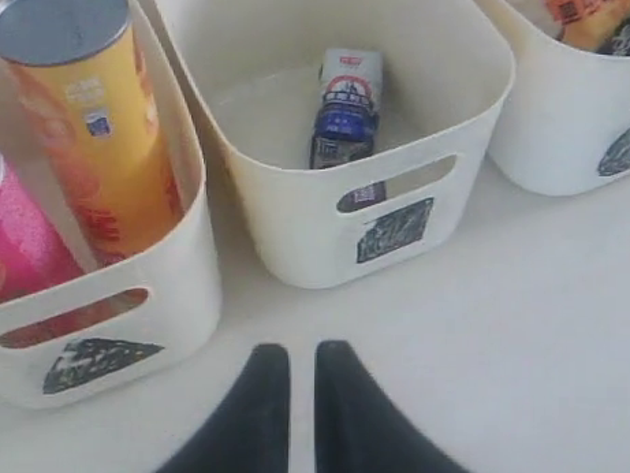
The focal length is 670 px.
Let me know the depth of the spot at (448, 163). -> The distance between the lens and the spot at (448, 163) is 411 millimeters.
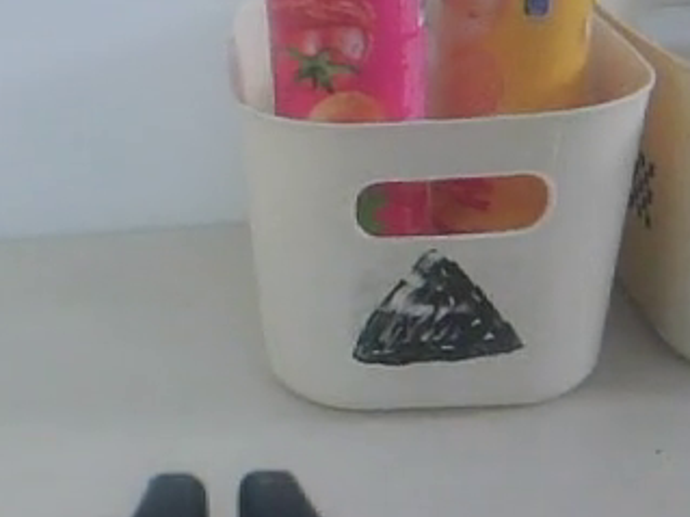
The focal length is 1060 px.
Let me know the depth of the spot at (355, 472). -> The distance between the lens and the spot at (355, 472) is 456 millimeters.
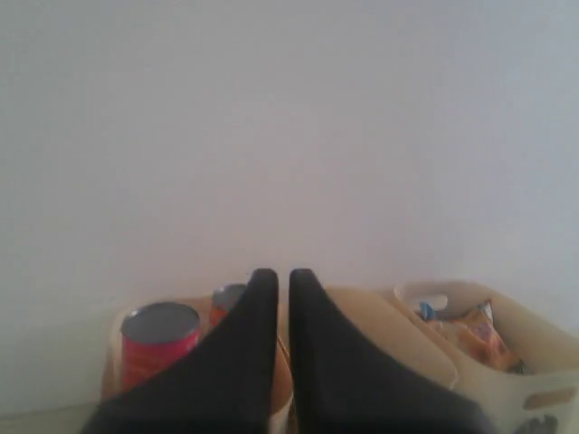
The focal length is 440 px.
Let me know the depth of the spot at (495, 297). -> The distance between the lens and the spot at (495, 297) is 698 millimeters.
